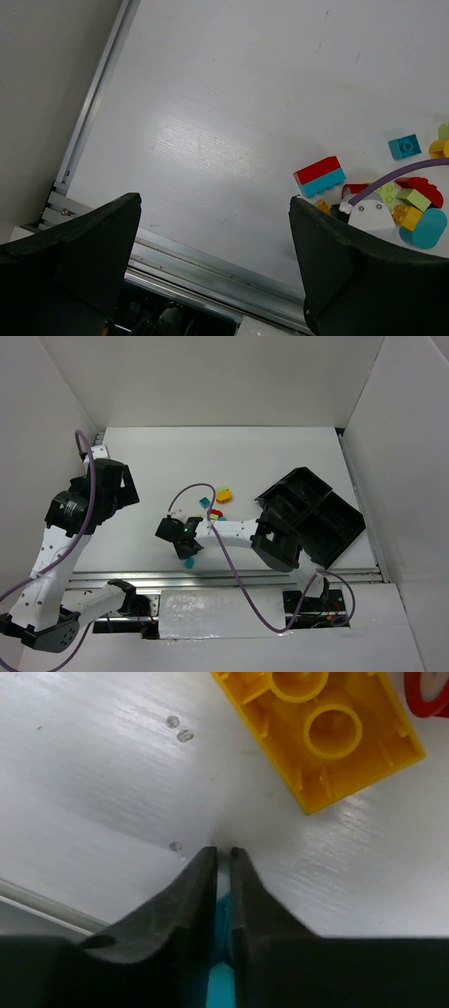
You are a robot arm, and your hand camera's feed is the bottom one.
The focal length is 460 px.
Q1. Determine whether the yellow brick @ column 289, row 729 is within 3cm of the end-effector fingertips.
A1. No.

